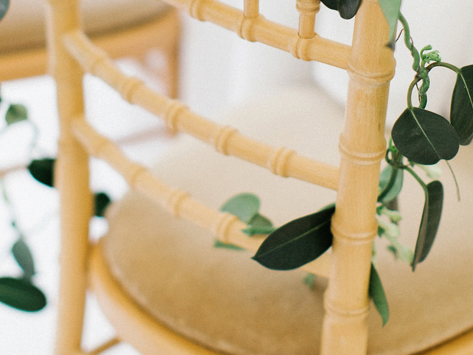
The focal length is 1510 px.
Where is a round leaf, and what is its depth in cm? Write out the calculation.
Pixel: (296, 241)
Edge pixels: (259, 263), (334, 210)
Span in pixels = sqrt((334 - 259)^2 + (263 - 210)^2) = 92 px
Real span ≈ 7.4 cm
Distance = focal length * real span / span in pixels = 1510 * 7.4 / 92 = 121.5 cm
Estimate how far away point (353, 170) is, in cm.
117.6
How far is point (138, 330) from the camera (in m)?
1.382
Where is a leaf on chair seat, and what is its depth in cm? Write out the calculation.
Pixel: (428, 221)
Edge pixels: (414, 271), (437, 179)
Span in pixels = sqrt((437 - 414)^2 + (271 - 179)^2) = 95 px
Real span ≈ 7.5 cm
Distance = focal length * real span / span in pixels = 1510 * 7.5 / 95 = 119.2 cm
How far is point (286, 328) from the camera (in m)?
1.322
